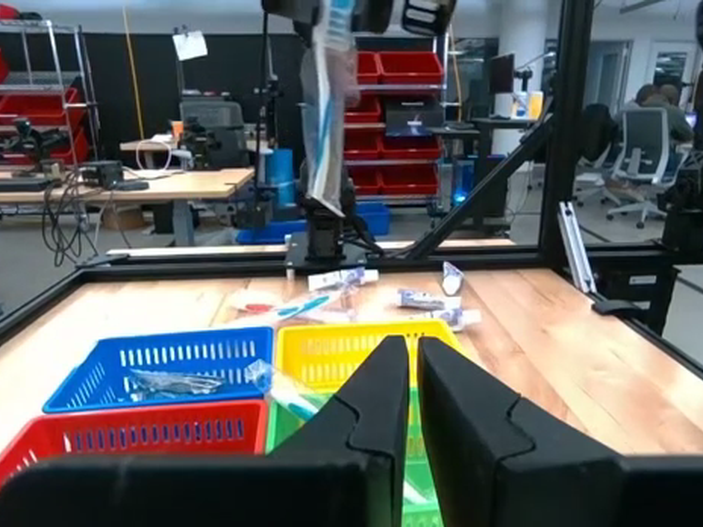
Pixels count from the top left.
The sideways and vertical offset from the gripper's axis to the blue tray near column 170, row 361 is 183 millimeters to the left and 156 millimeters down.
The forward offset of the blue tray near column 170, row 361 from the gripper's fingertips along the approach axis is 276 millimeters.
